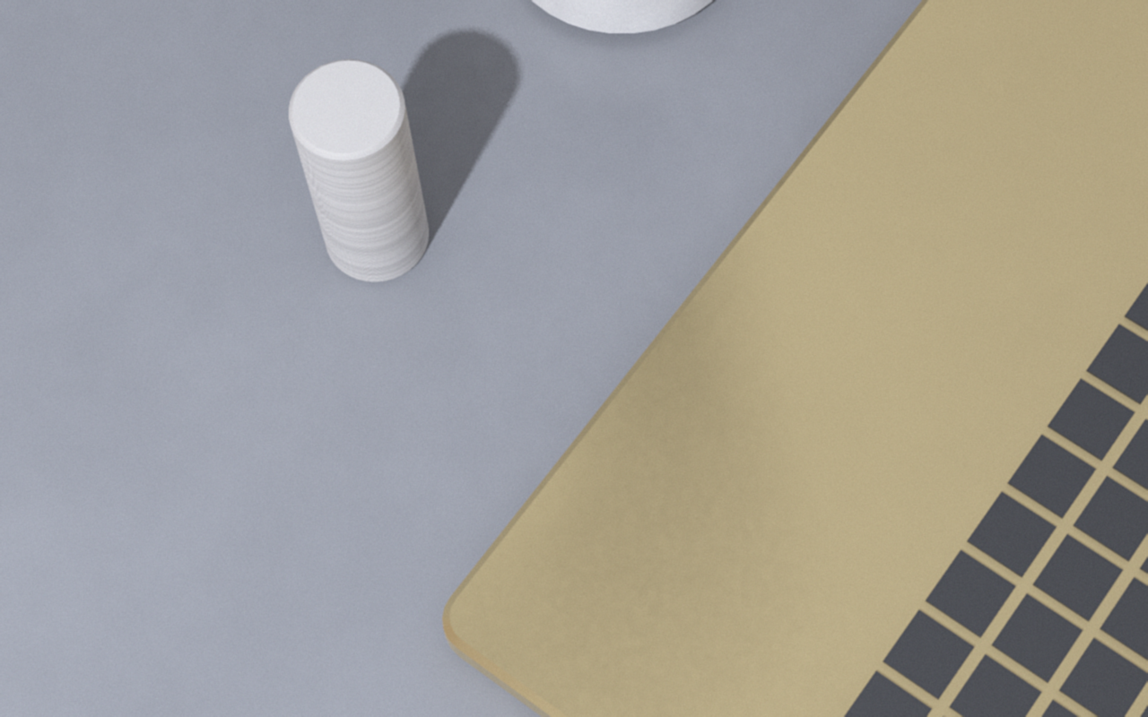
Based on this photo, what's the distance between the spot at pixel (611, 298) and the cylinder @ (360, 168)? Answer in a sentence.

The vector from the spot at pixel (611, 298) to the cylinder @ (360, 168) has a length of 8.8 centimetres.

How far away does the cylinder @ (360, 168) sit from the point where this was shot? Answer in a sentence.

The picture puts the cylinder @ (360, 168) at a depth of 50.7 centimetres.

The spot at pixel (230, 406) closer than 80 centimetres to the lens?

Yes

